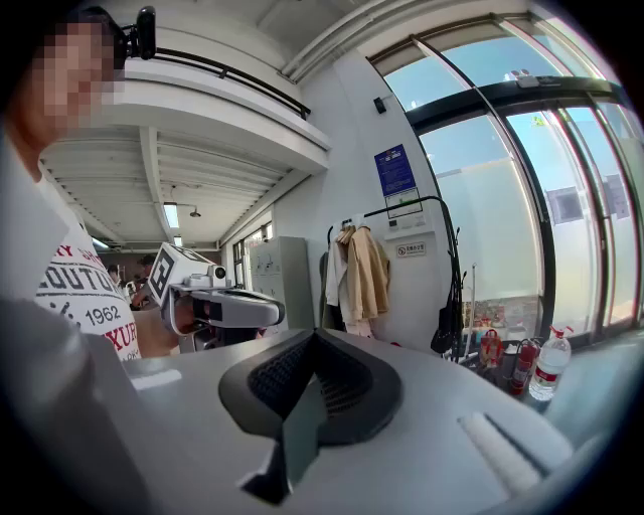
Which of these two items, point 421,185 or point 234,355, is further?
point 421,185

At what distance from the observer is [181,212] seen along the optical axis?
8.707 ft

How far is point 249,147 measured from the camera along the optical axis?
132.3cm

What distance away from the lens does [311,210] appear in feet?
6.751

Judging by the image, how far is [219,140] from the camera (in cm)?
112.6

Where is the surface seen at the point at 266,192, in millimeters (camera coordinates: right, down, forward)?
(-1033, -1195, 2749)

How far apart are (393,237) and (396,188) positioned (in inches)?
18.08

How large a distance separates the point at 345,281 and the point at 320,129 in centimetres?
225.1

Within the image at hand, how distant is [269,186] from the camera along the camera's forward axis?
2575mm

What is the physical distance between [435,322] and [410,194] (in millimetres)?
1126

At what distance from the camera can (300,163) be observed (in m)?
1.729

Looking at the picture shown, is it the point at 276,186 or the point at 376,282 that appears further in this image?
the point at 276,186

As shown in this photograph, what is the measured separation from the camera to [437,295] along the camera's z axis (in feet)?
3.454

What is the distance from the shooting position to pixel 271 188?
261.6 cm

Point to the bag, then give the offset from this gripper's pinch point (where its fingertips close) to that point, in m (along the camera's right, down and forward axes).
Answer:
(443, 335), offset (0.830, 0.488, 0.671)

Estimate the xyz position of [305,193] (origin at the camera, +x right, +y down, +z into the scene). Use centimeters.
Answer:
(-20.8, -89.4, 215.1)

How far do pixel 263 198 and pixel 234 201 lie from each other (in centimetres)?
63.3

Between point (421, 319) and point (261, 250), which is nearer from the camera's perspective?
point (421, 319)
